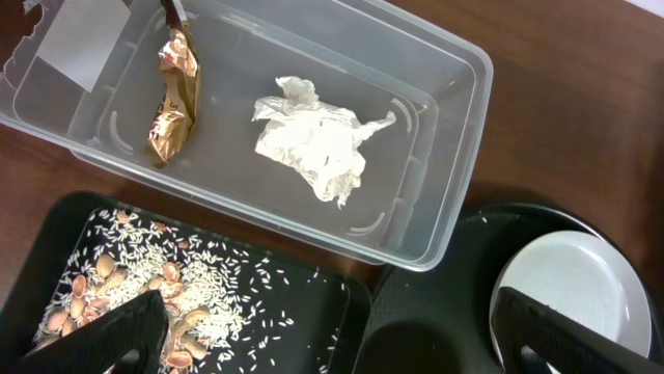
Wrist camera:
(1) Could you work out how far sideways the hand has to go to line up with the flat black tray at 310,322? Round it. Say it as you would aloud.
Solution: left by two centimetres
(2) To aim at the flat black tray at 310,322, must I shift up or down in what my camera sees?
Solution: down
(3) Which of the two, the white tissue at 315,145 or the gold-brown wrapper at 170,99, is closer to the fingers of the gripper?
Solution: the white tissue
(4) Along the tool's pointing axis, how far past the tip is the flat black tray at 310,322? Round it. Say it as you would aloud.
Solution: sixteen centimetres
